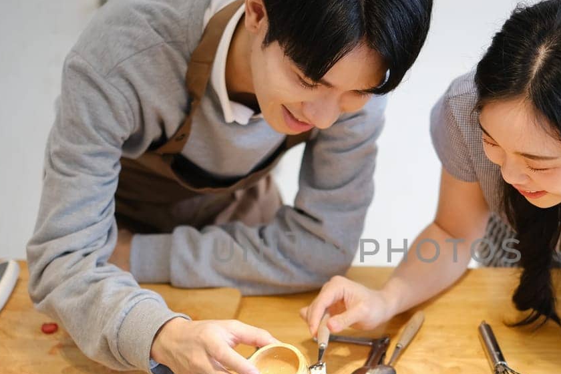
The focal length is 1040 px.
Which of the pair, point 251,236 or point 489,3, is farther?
point 489,3

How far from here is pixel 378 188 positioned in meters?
2.61

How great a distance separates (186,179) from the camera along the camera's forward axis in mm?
1669

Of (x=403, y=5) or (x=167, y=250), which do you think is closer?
(x=403, y=5)

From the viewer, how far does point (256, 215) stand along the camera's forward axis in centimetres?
192

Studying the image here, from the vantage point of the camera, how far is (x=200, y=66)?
4.81 ft

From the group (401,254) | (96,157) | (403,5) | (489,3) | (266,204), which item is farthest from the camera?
(401,254)

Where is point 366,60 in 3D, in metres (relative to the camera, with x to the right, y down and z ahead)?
(0.10, -0.15, 1.23)

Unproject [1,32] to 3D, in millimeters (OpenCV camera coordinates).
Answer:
(-649, -358, 2513)

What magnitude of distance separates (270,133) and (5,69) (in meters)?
1.18

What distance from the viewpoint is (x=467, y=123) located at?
1.46 m

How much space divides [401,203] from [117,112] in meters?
1.32

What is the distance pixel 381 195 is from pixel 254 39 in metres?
1.34

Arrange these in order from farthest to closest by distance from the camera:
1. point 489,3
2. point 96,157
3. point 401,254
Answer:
point 401,254, point 489,3, point 96,157

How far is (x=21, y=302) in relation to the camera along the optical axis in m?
1.58

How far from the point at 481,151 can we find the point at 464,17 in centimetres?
96

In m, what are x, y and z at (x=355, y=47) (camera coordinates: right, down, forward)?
(0.09, -0.16, 1.21)

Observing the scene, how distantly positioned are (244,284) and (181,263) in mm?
98

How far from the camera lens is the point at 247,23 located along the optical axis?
52.3 inches

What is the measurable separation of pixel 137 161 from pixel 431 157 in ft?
3.46

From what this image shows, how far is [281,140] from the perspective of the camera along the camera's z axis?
1631 millimetres

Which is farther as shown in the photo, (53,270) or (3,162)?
(3,162)

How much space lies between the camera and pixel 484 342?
143 cm
